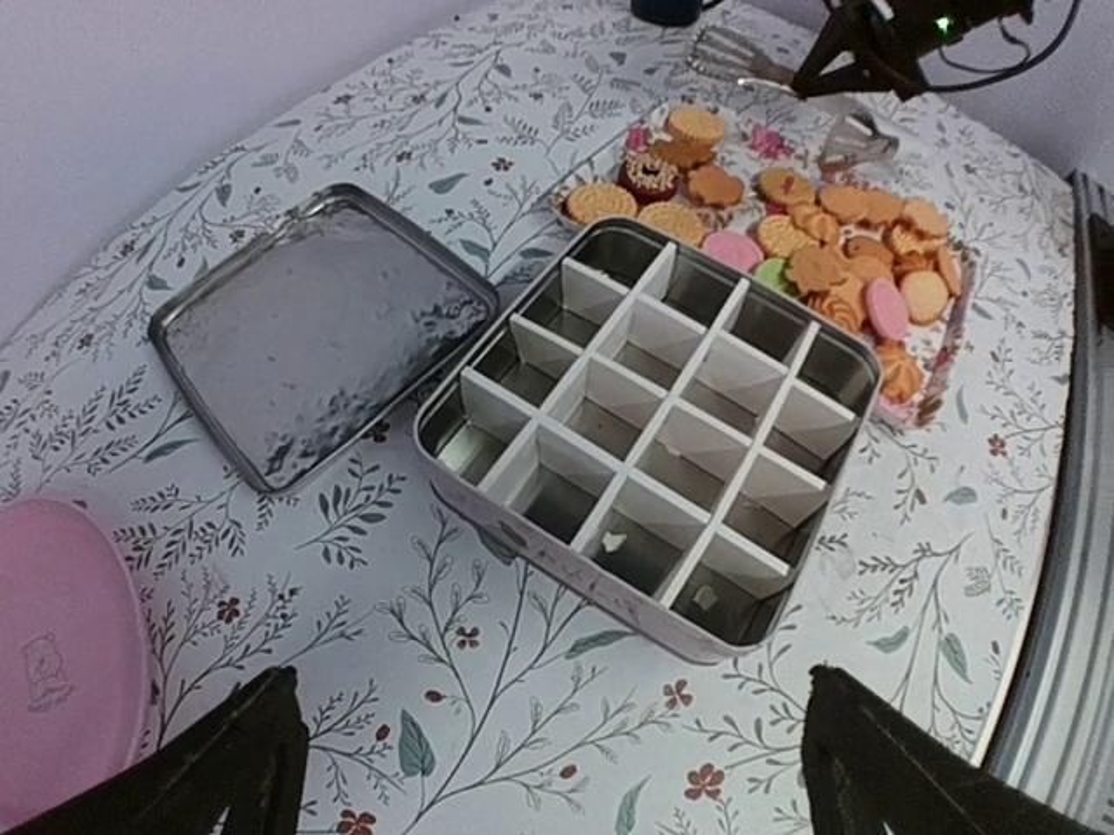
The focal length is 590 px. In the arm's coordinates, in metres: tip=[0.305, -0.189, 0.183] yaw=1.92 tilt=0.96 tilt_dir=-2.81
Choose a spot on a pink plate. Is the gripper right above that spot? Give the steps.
Pink plate: pixel (72, 621)
Where the gripper would land: (541, 712)
Error right in the image ≈ -0.268 m
Error up in the image ≈ 0.015 m
Image right, in the arm's axes = (cos(yaw), sin(yaw)) = (cos(1.92), sin(1.92)) = (-0.342, 0.940)
Image up, in the arm's axes = (-sin(yaw), cos(yaw)) = (-0.940, -0.342)
Move = error right × image right + error up × image up = -0.268 × (-0.342, 0.940) + 0.015 × (-0.940, -0.342) = (0.078, -0.257) m
New position = tip + move = (0.305, -0.189) + (0.078, -0.257) = (0.383, -0.446) m
Distance to move = √(0.078² + (-0.257)²) = 0.269 m
Lined up (within 0.02 m)? 0.269 ≥ 0.02, so no
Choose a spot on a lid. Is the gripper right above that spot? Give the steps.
Lid: pixel (291, 347)
Where the gripper would land: (541, 712)
Error right in the image ≈ -0.156 m
Error up in the image ≈ 0.198 m
Image right, in the arm's axes = (cos(yaw), sin(yaw)) = (cos(1.92), sin(1.92)) = (-0.342, 0.940)
Image up, in the arm's axes = (-sin(yaw), cos(yaw)) = (-0.940, -0.342)
Move = error right × image right + error up × image up = -0.156 × (-0.342, 0.940) + 0.198 × (-0.940, -0.342) = (-0.133, -0.214) m
New position = tip + move = (0.305, -0.189) + (-0.133, -0.214) = (0.172, -0.403) m
Distance to move = √((-0.133)² + (-0.214)²) = 0.252 m
Lined up (within 0.02 m)? 0.252 ≥ 0.02, so no
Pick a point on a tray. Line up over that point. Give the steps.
Tray: pixel (644, 435)
Where the gripper would land: (541, 712)
Error right in the image ≈ 0.044 m
Error up in the image ≈ 0.119 m
Image right, in the arm's axes = (cos(yaw), sin(yaw)) = (cos(1.92), sin(1.92)) = (-0.342, 0.940)
Image up, in the arm's axes = (-sin(yaw), cos(yaw)) = (-0.940, -0.342)
Move = error right × image right + error up × image up = 0.044 × (-0.342, 0.940) + 0.119 × (-0.940, -0.342) = (-0.127, 0.001) m
New position = tip + move = (0.305, -0.189) + (-0.127, 0.001) = (0.178, -0.188) m
Distance to move = √((-0.127)² + 0.001²) = 0.127 m
Lined up to begin with (within 0.02 m)? 0.127 ≥ 0.02, so no
